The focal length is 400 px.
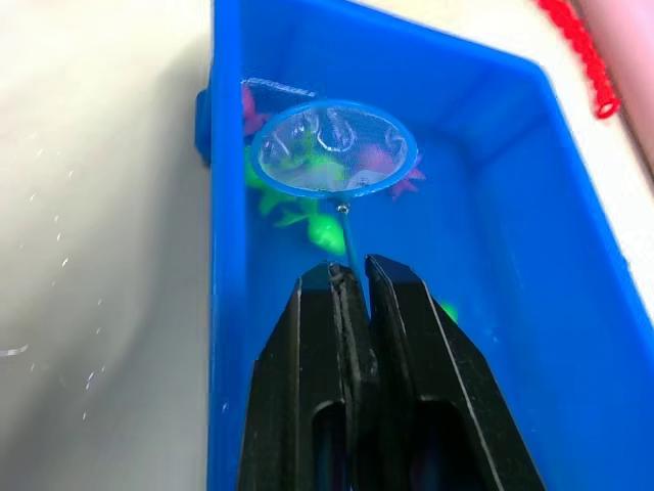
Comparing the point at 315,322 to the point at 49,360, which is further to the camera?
the point at 49,360

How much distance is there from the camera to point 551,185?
228 millimetres

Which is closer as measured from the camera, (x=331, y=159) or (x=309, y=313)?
(x=309, y=313)

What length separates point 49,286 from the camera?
0.580ft

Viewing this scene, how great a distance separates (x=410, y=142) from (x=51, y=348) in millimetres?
185

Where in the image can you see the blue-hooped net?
[333, 148]

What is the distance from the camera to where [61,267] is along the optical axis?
0.597 ft

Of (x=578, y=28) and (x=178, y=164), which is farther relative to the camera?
(x=578, y=28)

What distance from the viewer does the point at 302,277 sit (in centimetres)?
8.0

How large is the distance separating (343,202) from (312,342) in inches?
4.76

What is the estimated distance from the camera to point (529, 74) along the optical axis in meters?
0.239

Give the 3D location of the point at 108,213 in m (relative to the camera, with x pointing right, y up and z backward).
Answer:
(-0.109, 0.014, -0.201)

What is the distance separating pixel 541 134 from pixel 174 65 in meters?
0.226

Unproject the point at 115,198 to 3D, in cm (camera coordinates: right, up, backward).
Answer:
(-10.7, 2.1, -20.5)

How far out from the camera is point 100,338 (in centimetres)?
17.6

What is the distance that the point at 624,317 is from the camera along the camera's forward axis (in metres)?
0.189

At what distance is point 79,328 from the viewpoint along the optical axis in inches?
6.85
